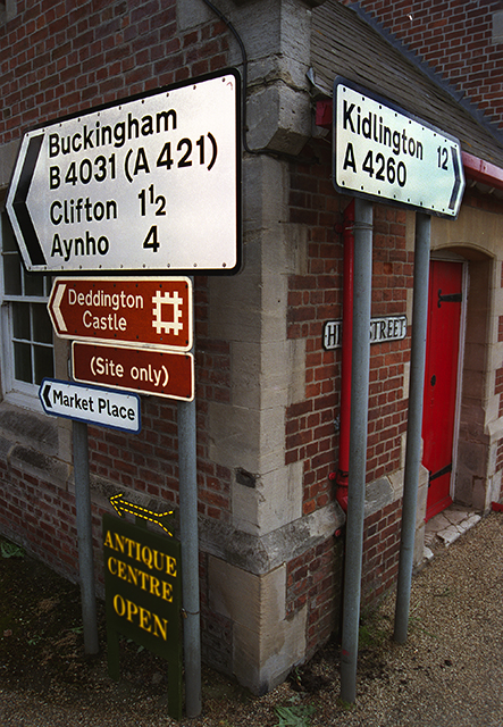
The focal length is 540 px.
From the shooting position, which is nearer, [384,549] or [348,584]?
[348,584]

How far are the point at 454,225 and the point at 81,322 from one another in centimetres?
318

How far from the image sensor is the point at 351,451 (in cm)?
265

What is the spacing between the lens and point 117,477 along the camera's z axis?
362 cm

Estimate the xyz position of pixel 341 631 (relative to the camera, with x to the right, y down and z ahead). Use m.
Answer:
(0.56, 1.68, 3.40)

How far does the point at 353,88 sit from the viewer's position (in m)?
2.21

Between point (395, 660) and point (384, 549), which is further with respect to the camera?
point (384, 549)

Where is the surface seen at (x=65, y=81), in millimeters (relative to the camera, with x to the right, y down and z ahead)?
(-1255, -1901, 3646)

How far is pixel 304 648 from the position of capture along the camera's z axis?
3156 mm

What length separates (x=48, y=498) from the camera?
4223mm

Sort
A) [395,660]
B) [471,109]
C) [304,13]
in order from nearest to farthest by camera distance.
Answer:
1. [304,13]
2. [395,660]
3. [471,109]

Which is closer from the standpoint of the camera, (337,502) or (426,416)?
(337,502)

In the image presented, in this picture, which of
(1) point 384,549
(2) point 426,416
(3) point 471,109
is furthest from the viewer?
(3) point 471,109

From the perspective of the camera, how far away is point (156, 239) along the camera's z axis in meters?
2.16

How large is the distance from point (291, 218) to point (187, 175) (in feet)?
2.85

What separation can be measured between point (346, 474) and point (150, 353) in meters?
1.53

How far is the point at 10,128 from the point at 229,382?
9.45 feet

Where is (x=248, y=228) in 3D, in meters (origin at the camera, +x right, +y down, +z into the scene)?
(-0.02, -0.67, 2.68)

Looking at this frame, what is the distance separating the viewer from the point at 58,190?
2.54 meters

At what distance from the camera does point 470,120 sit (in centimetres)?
552

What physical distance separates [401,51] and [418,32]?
0.82ft

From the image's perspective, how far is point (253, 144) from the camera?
103 inches

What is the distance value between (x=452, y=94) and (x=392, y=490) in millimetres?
4526
